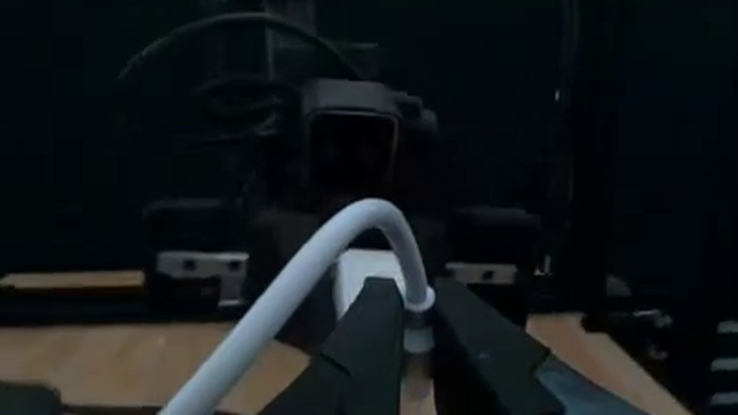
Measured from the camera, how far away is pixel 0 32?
106.7 cm

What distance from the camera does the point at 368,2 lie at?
1.050 metres

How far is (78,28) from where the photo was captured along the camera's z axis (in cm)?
106.1

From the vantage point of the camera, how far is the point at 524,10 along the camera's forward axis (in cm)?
103.9

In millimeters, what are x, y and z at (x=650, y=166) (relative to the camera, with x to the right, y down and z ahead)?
(383, -56, 822)

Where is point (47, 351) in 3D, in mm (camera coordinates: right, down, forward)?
(-328, 146, 598)

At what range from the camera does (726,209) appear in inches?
32.31

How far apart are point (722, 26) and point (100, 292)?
34.30 inches

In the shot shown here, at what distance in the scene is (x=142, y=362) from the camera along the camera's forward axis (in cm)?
57.8

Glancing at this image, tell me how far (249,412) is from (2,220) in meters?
0.869

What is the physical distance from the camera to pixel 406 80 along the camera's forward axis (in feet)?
3.482

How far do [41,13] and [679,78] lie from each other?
3.479ft

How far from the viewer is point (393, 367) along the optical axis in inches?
2.77

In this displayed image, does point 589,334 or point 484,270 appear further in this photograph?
point 589,334

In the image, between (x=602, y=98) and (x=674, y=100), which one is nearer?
(x=602, y=98)

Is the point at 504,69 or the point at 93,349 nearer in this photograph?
the point at 93,349

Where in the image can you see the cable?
[294, 294]

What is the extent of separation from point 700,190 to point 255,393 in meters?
0.656
